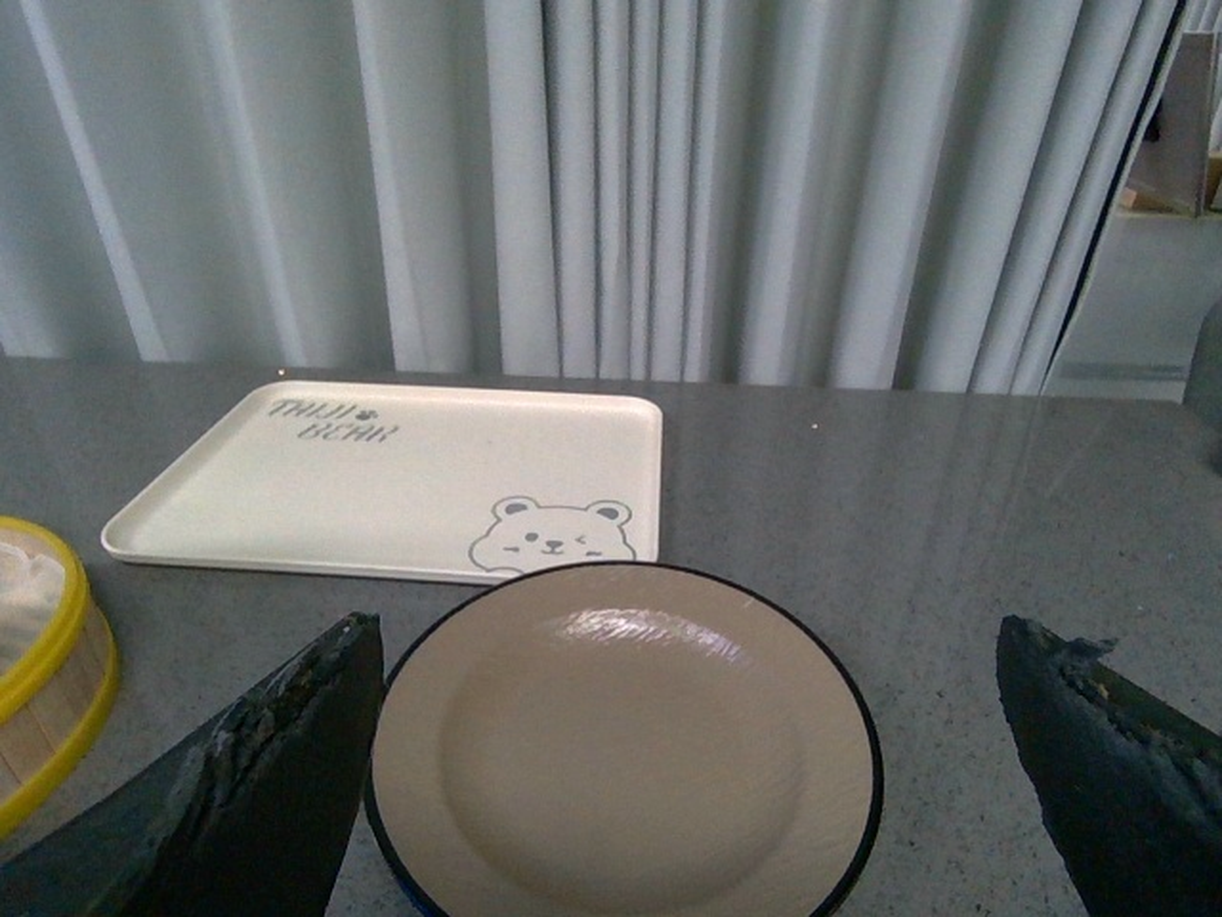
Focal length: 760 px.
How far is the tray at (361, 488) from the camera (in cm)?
57.9
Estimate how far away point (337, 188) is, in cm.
69.5
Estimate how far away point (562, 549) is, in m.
0.512
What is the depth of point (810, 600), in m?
0.472
